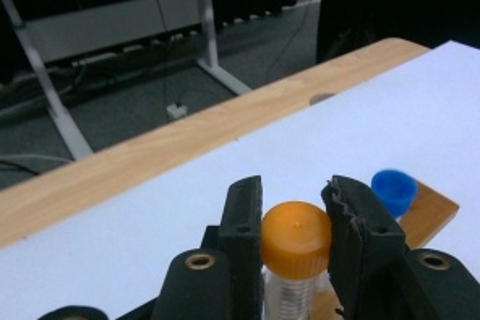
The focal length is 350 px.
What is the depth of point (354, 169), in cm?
32.0
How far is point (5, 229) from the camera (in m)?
0.297
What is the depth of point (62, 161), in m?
1.304
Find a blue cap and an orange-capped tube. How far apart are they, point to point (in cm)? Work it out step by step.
Blue cap: pixel (394, 187), depth: about 13.0 cm
Orange-capped tube: pixel (297, 228), depth: about 8.5 cm
Gap in the image plane: about 4.2 cm
Depth gap = 13.0 - 8.5 = 4.5 cm
Total distance = sqrt(gap in the image plane^2 + depth gap^2) = sqrt(4.2^2 + 4.5^2) = 6.2 cm
